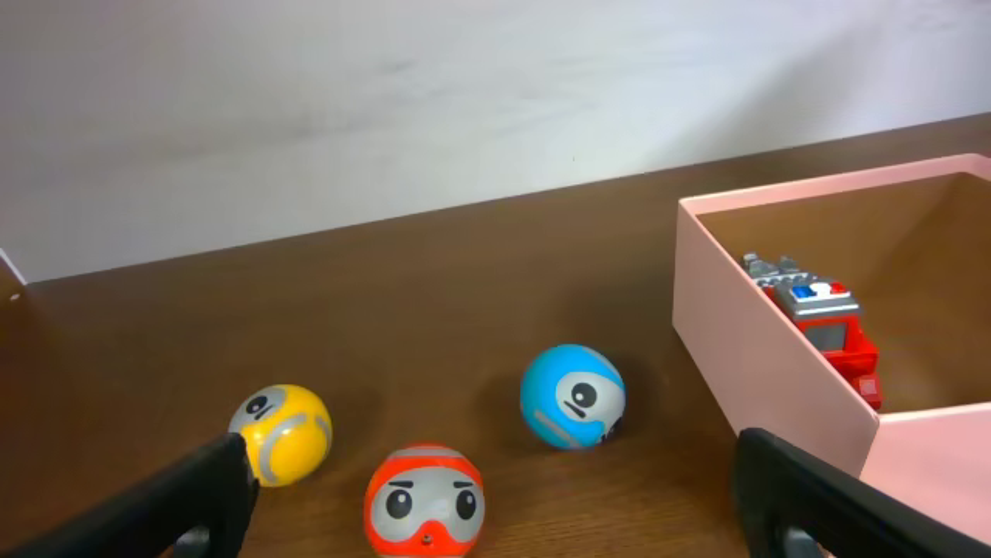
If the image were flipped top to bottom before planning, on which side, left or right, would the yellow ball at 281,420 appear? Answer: Left
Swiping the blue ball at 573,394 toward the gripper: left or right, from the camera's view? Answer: Left
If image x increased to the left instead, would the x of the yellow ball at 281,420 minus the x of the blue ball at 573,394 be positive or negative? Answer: Positive
